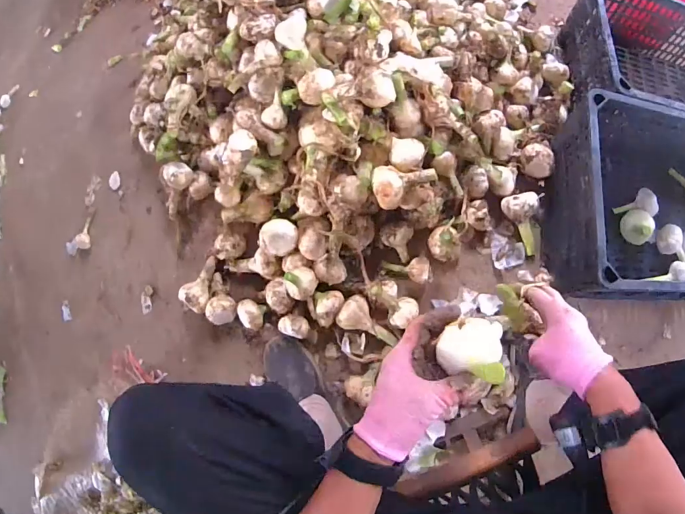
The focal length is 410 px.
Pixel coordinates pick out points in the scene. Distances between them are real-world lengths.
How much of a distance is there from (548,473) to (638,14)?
3.078 ft

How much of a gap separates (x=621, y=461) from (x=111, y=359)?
0.852 m

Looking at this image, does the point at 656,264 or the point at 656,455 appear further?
the point at 656,264

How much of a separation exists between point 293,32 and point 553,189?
52.1 centimetres

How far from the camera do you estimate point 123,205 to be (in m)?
0.800

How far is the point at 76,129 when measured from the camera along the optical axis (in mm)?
863

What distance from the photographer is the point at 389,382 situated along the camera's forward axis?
33.4 cm

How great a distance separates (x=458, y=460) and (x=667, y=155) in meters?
0.685

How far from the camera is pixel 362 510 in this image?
0.305 meters

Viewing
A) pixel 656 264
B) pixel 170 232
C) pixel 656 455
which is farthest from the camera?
pixel 170 232

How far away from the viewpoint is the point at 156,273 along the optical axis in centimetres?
76.2

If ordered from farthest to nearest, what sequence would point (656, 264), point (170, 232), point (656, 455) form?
point (170, 232)
point (656, 264)
point (656, 455)

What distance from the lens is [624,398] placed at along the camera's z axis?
29.5 centimetres

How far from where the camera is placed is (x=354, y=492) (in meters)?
0.303

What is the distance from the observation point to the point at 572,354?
33.6 centimetres

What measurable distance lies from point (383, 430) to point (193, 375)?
53.7cm

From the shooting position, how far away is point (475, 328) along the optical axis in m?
0.338

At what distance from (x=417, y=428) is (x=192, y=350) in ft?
1.780

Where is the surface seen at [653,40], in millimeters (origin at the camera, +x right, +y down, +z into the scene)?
(680, -496, 613)

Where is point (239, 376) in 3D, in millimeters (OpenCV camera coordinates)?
(-196, 219, 711)

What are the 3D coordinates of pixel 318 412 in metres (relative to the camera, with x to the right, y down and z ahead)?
(-0.043, 0.229, 0.572)

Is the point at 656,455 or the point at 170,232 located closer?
the point at 656,455
